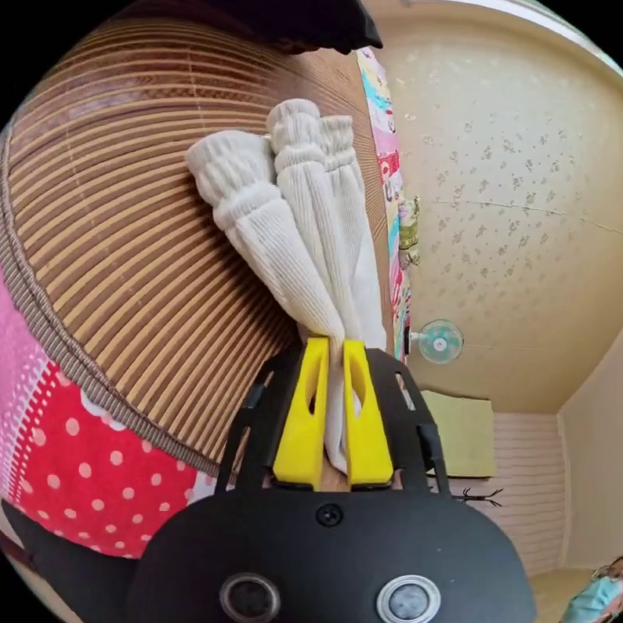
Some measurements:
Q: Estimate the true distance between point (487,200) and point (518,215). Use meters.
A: It comes to 0.287 meters.
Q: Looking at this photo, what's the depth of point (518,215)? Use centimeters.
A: Somewhere near 112.8 centimeters.
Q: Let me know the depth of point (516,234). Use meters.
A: Around 1.209 meters.
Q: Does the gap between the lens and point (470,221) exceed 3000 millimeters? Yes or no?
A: No
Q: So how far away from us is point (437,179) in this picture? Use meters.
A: I'd estimate 1.321 meters.
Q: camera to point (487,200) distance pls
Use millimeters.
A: Close to 1212 millimeters.
